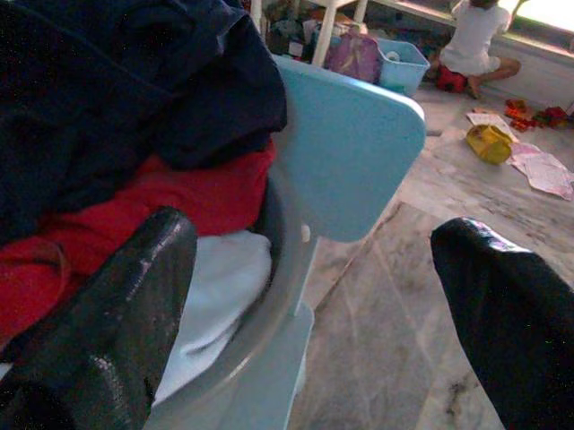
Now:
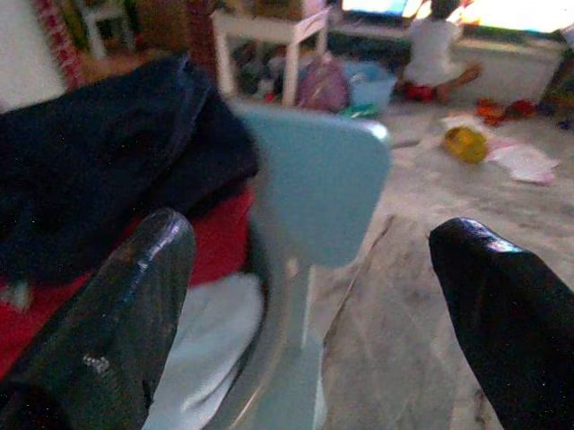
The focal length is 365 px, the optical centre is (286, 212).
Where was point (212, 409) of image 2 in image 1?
[212, 356]
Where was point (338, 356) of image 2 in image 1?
[324, 330]
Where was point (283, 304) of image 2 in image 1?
[294, 268]
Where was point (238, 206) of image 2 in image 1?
[259, 161]
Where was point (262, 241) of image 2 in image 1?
[279, 201]
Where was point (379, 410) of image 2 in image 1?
[355, 387]
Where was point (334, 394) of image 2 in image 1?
[315, 365]
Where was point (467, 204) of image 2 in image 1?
[478, 204]
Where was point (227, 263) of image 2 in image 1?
[239, 218]
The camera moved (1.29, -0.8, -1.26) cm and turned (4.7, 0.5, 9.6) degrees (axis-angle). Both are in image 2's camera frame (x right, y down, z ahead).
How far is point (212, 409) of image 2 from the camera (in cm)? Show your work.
Match in image 1: (212, 356)
Lens distortion: small
With the camera's turn undone = (212, 356) rotated by (-4.7, -0.5, -9.6) degrees = (234, 403)
Disparity in x = 234 - 212 = 22 px
Pixels from centre = 234 - 286 = -52 px
Depth = (focal length * move right - pixels from centre * move ahead) / disparity = (365 * 1.29 - (-52) * (-1.26)) / 22 = (470.85 - 65.52) / 22 = 405.33 / 22 = 18.4 cm
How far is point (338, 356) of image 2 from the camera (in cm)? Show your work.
Match in image 1: (324, 330)
Lens distortion: small
With the camera's turn undone = (324, 330) rotated by (-4.7, -0.5, -9.6) degrees = (344, 356)
Disparity in x = 344 - 338 = 6 px, too small to triangulate
Estimated depth: about 87.6 cm
